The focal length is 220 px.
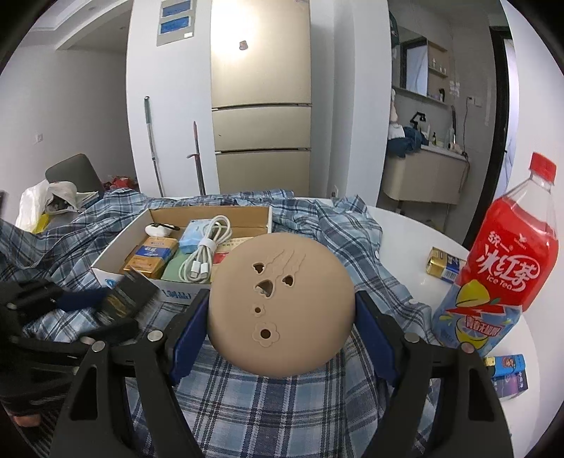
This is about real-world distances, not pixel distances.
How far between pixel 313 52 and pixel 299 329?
5.929 ft

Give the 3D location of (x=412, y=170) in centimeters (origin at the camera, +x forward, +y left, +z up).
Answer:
(120.7, -87.6, 43.3)

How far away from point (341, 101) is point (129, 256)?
148.8 centimetres

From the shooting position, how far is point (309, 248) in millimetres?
118

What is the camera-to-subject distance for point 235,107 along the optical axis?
3.188 feet

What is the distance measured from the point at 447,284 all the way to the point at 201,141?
5.681 feet

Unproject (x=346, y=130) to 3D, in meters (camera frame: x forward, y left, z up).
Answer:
(1.220, -0.414, 0.669)

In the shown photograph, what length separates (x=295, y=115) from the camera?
3.294 feet

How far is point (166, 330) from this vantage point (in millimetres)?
76

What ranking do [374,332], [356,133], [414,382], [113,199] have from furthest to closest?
[356,133]
[113,199]
[374,332]
[414,382]

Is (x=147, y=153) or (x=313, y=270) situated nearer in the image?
(x=313, y=270)

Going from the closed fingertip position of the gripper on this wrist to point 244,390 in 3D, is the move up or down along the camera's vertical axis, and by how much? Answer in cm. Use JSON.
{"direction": "down", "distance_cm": 9.8}

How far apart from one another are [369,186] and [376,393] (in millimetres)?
1366

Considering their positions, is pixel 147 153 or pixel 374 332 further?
pixel 147 153

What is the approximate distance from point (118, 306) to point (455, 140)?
227.5 cm

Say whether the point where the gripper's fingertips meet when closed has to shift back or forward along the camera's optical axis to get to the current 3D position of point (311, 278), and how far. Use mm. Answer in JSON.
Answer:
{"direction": "back", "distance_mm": 21}

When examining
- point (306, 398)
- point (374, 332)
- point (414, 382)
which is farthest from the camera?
point (306, 398)

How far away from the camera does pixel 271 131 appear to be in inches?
41.45

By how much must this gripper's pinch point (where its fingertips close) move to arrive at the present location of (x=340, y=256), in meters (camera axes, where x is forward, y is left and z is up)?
(0.124, -0.070, 0.011)

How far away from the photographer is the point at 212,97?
930mm

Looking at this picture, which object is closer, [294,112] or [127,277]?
[127,277]

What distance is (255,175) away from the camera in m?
1.18

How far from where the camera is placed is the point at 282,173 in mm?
1179

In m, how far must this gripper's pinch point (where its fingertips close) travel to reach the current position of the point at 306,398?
0.10

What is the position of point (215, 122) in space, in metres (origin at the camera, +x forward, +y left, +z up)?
(1.009, 0.351, 0.604)

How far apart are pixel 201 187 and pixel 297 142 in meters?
0.72

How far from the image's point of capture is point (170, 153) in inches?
60.49
